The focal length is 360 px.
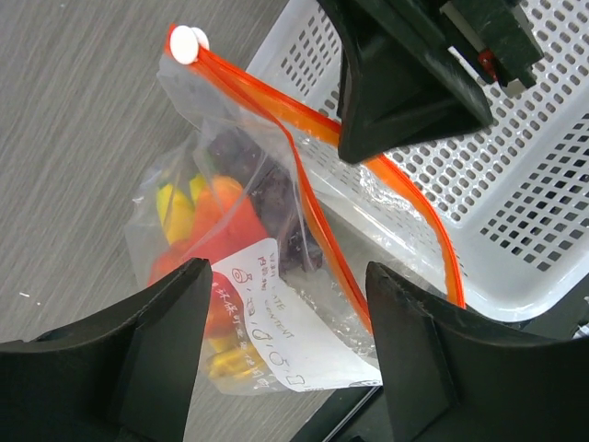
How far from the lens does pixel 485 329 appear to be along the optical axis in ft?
0.25

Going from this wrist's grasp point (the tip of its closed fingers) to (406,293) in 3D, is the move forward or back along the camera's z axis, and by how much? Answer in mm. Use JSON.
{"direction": "back", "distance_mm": 44}

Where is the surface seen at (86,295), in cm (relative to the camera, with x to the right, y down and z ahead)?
(-22.4, 7.7, 38.5)

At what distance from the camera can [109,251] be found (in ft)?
1.22

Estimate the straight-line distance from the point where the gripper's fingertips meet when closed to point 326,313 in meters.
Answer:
0.06

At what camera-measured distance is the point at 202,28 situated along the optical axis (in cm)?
32.3

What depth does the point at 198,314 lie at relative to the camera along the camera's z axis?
13.1 centimetres

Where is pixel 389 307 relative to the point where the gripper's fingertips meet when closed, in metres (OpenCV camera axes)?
(0.033, 0.008, -0.035)

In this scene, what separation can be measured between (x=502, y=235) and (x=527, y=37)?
0.23m

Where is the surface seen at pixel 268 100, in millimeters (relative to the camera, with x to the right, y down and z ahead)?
(-13, -59, 176)

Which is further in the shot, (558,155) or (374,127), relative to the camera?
(558,155)

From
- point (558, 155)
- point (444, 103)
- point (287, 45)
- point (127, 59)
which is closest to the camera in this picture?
point (444, 103)

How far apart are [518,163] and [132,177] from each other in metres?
0.37

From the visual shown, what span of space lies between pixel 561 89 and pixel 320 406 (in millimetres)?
389

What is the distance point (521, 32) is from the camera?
0.372ft

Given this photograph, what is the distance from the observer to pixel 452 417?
73 millimetres

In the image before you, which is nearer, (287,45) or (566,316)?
(287,45)

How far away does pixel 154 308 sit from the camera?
9.4 centimetres

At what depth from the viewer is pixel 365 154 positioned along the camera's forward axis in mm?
192

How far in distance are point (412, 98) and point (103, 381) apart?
150mm

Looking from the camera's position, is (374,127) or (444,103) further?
(374,127)

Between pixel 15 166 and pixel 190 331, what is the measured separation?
356 mm

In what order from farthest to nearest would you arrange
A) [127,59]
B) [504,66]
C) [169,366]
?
[127,59] > [504,66] > [169,366]

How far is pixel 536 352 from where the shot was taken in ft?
0.15

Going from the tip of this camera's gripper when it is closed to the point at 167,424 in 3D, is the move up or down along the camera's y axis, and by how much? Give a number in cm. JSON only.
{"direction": "down", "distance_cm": 3.7}

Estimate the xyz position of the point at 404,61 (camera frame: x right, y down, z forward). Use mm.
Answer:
(42, -63, 140)

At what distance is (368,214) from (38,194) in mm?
334
